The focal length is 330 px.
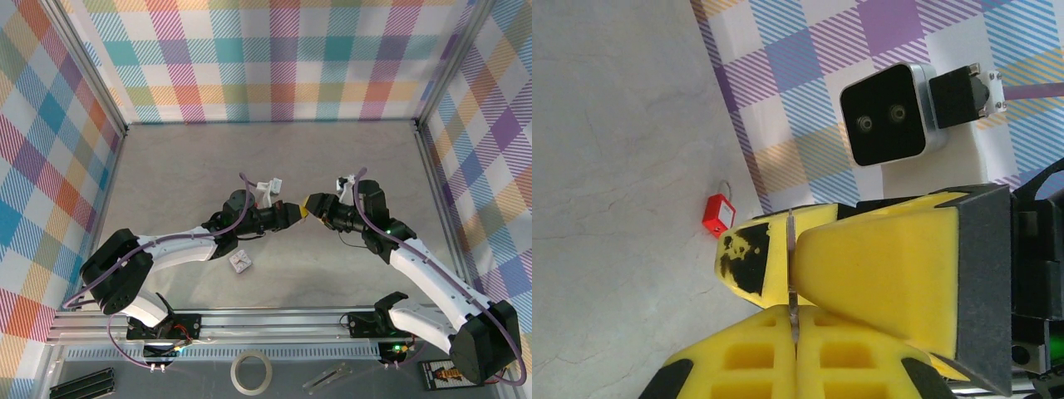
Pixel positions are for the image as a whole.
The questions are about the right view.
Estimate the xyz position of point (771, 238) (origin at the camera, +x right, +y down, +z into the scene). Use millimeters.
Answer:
(-8, 14, 122)

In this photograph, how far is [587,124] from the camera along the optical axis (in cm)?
28.6

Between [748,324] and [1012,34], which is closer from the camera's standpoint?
[748,324]

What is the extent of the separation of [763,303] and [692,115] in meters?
0.389

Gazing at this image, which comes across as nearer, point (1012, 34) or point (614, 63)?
point (614, 63)

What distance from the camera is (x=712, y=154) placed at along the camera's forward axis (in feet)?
1.547

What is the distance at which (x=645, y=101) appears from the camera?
14.40 inches

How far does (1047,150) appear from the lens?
1.703ft

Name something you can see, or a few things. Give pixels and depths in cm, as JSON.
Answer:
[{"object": "key", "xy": [791, 287], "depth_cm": 8.0}, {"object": "padlock", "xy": [720, 215], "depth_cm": 41.2}]

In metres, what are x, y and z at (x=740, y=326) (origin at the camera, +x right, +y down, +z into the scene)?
(-0.012, 0.030, 0.077)

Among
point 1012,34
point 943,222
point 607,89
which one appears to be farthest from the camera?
point 1012,34

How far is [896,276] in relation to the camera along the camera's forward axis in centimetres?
6.9

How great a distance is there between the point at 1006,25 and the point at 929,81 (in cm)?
49.0

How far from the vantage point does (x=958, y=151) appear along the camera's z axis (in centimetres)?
14.9

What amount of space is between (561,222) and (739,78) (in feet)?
1.510

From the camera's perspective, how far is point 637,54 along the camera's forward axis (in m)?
0.373

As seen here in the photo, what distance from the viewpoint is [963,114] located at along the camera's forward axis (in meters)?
0.140

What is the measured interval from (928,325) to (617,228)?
0.287 meters
